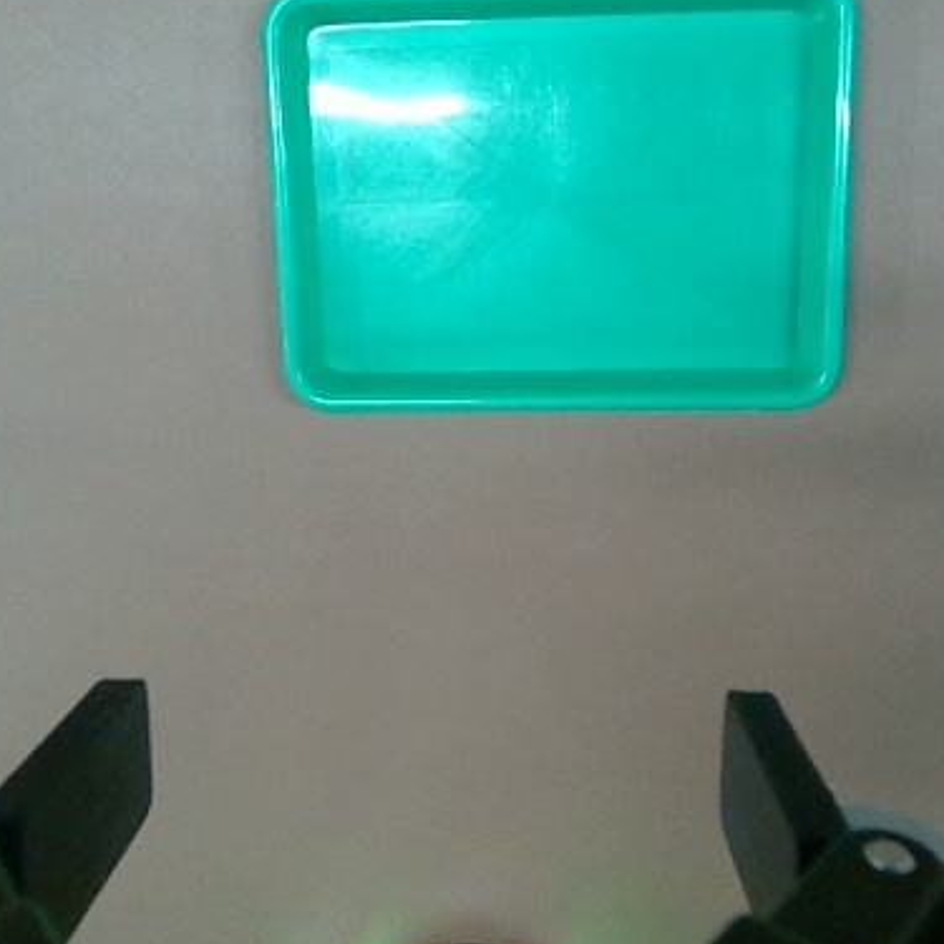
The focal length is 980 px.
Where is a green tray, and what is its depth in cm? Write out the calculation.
Location: (560, 190)
Opposite edges: (276, 197), (848, 184)
Apparent size = √((848 − 276)² + (197 − 184)²) = 572 px
True size ≈ 33.6 cm
Distance = focal length × true size / apparent size = 980 × 33.6 / 572 = 57.6 cm
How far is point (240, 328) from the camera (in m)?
0.626
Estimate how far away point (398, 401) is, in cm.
61.0
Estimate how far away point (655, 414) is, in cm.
61.9
